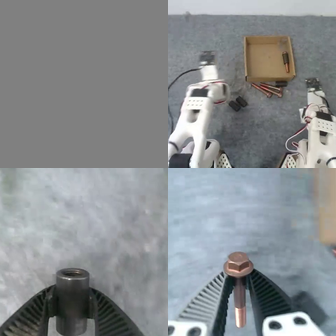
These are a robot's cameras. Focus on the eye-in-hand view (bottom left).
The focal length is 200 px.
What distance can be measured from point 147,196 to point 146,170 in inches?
0.61

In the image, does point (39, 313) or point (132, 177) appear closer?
point (39, 313)

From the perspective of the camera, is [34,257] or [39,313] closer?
[39,313]

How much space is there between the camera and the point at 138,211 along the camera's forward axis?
0.130 meters

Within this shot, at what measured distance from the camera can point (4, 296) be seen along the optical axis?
123 mm

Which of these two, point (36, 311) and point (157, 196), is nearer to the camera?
point (36, 311)

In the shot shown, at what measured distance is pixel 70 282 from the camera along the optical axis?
10.8 centimetres

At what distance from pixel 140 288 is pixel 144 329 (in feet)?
0.093

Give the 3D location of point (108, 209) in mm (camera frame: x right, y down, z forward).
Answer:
(16, -27, 128)

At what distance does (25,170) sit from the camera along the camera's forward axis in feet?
0.399

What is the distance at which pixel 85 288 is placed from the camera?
11.2 centimetres

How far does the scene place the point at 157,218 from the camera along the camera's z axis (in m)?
0.131

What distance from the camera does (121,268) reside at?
0.130 m

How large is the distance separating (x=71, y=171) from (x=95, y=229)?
37mm

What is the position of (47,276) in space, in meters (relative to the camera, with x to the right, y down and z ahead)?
(-0.023, 0.015, 0.126)

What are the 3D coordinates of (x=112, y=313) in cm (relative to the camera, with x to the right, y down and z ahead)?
(1.4, 3.1, 10.0)

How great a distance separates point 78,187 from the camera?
0.412ft

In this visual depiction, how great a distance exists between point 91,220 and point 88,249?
0.059 feet

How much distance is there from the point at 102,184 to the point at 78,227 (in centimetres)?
3.0

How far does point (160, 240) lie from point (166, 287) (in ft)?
0.105

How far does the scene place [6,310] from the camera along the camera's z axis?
0.123m
